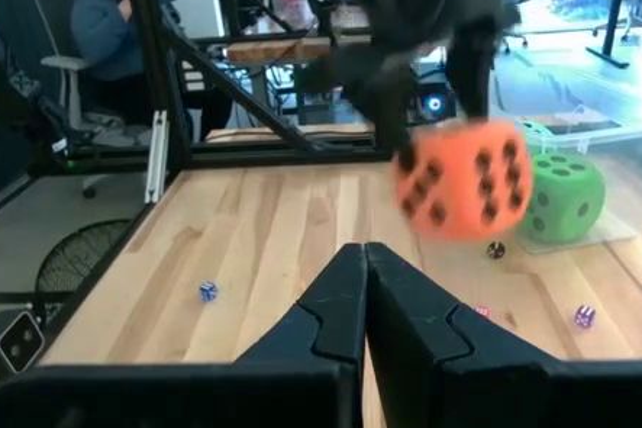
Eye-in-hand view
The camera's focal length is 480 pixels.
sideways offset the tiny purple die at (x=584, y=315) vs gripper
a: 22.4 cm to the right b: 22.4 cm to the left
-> a
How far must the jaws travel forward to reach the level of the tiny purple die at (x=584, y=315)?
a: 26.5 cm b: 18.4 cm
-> a
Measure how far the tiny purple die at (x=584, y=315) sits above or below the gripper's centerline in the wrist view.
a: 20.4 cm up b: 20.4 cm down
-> b
